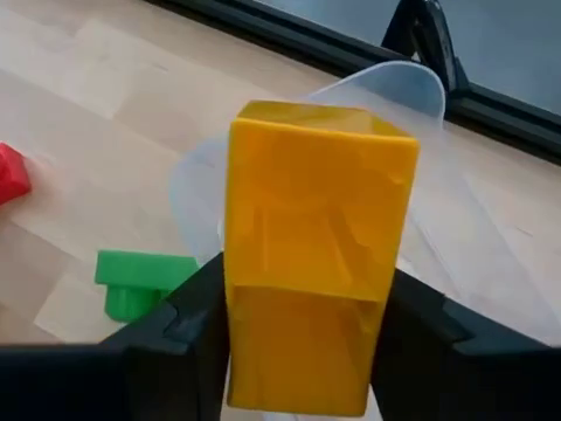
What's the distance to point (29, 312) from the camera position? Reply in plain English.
The depth is 226 mm.
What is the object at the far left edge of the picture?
It is a small red block, partly cut off by the edge.
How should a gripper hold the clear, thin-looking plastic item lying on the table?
Grip it gently so that the thin-looking plastic doesn't bend or crack.
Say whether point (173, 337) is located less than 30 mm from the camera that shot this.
No
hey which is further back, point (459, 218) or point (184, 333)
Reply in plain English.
Point (459, 218), I'd say.
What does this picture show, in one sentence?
A close-up view from a gripper shows a yellow-orange block between black fingers, with a green block, a red block and a clear plastic item on a light wooden surface behind it.
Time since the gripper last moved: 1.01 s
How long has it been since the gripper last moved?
It has been 1.01 s since the gripper last moved.
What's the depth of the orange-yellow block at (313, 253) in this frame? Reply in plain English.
73 mm or so.
